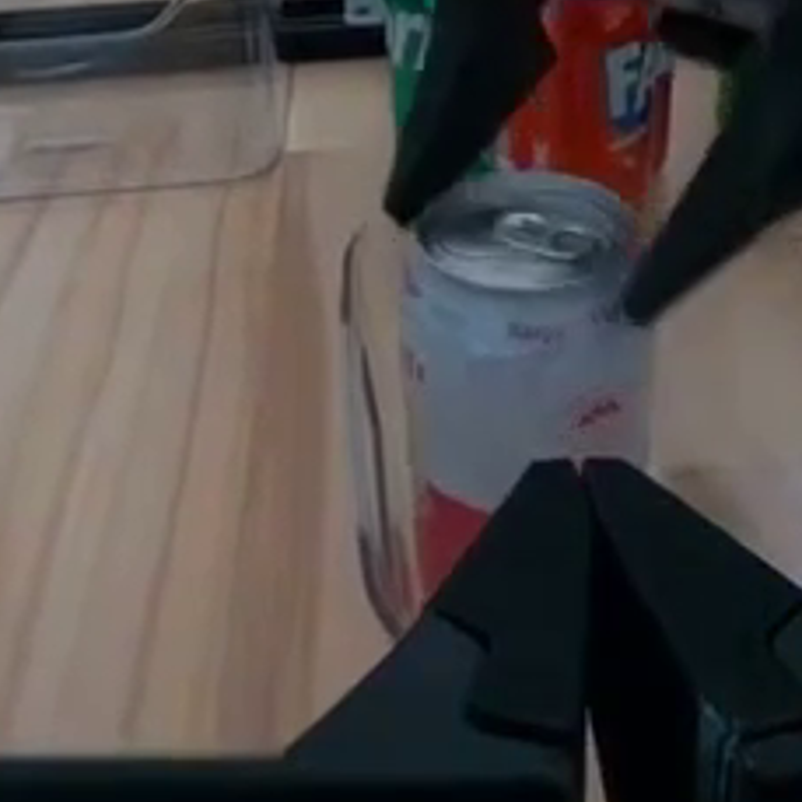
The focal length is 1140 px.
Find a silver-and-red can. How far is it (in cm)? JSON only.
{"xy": [527, 355], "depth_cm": 26.1}
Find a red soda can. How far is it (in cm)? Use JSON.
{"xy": [586, 131], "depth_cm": 44.4}
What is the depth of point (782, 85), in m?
0.240
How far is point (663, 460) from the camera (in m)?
0.391
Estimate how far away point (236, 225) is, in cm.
53.0
